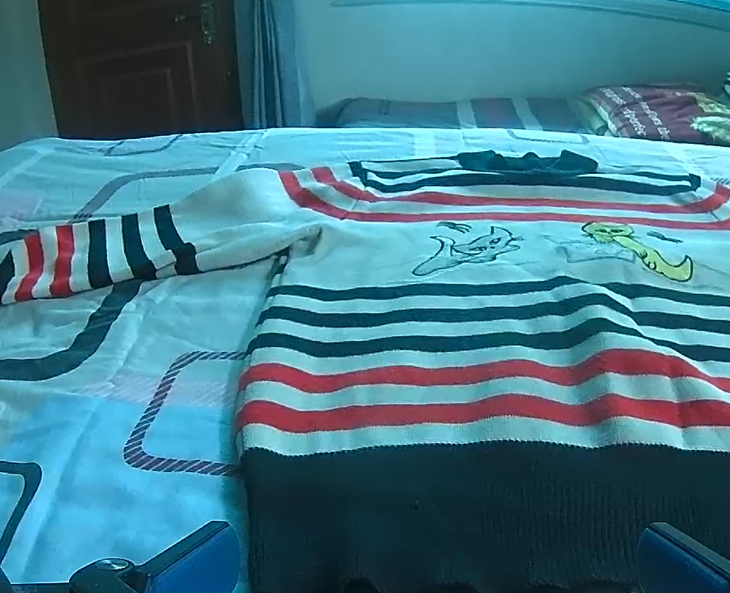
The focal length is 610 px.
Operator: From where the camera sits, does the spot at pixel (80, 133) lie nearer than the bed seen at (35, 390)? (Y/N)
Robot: N
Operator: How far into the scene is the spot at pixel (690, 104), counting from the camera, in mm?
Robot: 1616 millimetres
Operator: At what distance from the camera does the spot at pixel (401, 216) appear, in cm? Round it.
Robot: 56 centimetres
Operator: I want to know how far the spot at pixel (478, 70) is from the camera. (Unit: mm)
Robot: 2076 millimetres
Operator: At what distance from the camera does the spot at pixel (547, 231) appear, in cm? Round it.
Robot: 52 centimetres
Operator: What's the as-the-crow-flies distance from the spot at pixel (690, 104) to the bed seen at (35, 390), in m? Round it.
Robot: 1.87 metres
